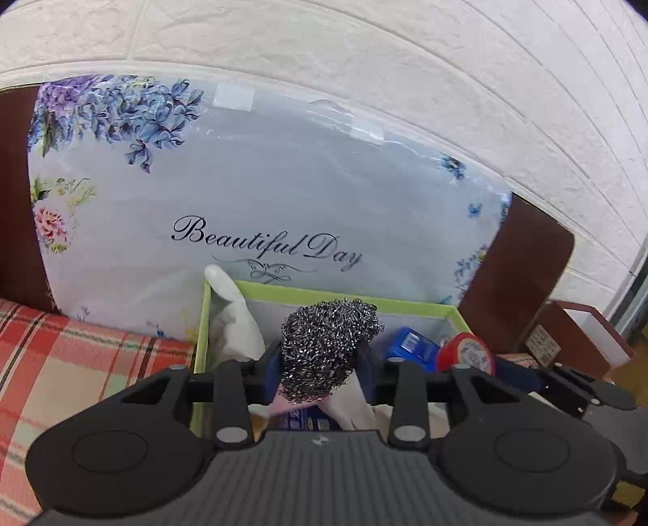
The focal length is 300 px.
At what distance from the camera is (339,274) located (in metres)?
0.291

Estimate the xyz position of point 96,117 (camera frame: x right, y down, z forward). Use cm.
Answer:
(-17.6, -12.3, 16.4)

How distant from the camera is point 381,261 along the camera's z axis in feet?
0.955

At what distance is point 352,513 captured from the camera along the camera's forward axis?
39mm

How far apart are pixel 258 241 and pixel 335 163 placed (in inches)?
3.64

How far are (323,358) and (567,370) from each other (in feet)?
0.636

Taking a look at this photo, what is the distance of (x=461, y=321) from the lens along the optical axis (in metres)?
0.320

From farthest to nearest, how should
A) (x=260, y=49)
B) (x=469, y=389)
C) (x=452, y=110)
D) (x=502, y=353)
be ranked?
(x=502, y=353) → (x=452, y=110) → (x=260, y=49) → (x=469, y=389)

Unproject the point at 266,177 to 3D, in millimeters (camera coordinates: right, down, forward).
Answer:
(-42, -76, 226)

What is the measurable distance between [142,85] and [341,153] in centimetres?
17.0

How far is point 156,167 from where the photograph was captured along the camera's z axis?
201mm

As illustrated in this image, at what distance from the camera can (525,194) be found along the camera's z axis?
0.306 metres

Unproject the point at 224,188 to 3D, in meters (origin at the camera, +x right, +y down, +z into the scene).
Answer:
(-0.075, -0.068, 0.224)

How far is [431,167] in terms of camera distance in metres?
0.246

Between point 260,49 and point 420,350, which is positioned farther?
point 420,350

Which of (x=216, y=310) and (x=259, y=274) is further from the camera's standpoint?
(x=259, y=274)

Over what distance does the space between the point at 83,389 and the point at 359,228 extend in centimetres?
30.4

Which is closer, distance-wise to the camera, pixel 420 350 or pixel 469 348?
pixel 469 348

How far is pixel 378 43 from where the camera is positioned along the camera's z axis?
195mm

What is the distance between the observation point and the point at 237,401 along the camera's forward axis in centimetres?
7.3

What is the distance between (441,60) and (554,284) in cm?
39.1

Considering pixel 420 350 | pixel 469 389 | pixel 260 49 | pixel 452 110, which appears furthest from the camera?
pixel 420 350

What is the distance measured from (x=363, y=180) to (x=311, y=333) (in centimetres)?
15.2
